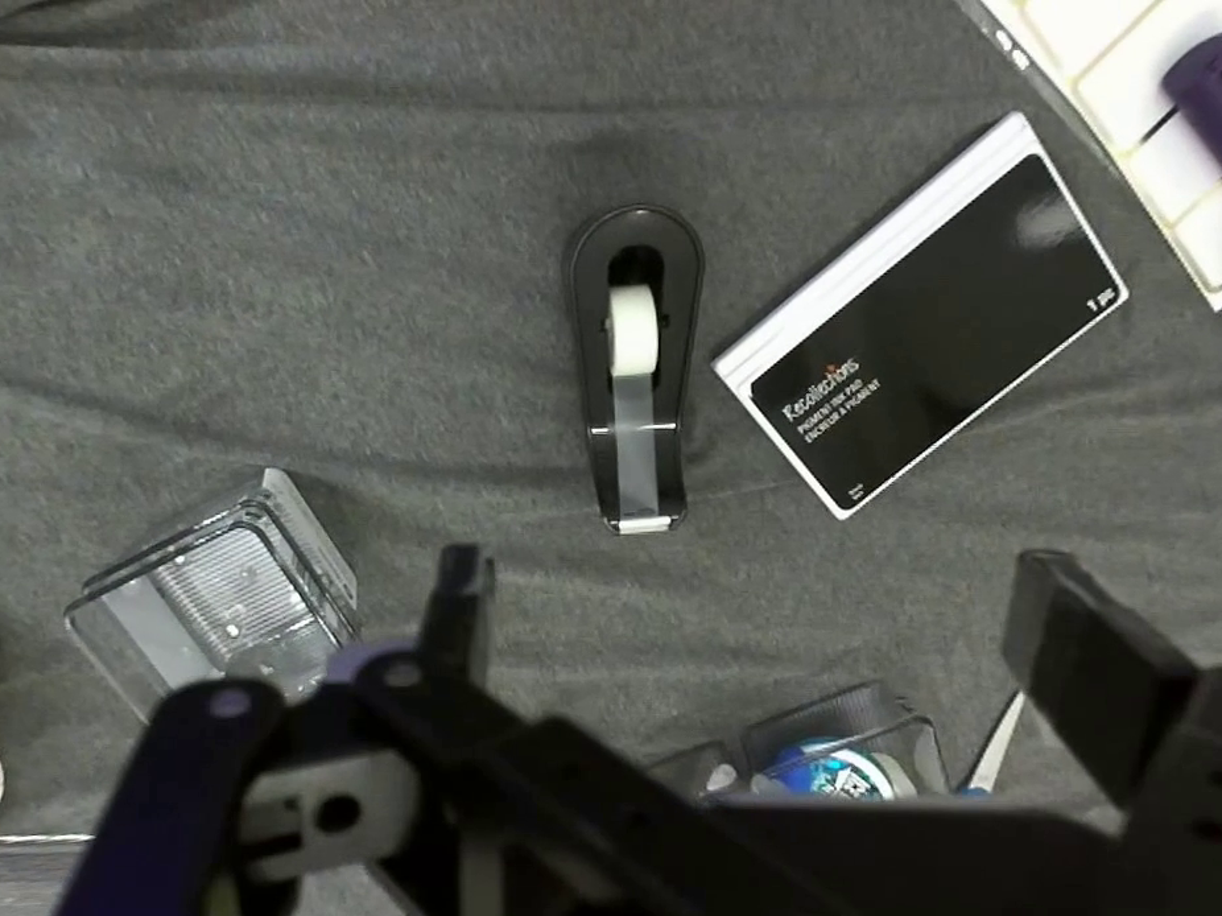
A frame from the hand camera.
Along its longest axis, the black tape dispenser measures 0.162 meters.
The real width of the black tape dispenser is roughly 0.053 meters.
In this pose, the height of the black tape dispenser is 0.064 meters.
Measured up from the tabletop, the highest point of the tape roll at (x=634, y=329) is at 0.060 meters.
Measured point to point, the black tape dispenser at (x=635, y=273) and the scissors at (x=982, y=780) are 0.451 meters apart.
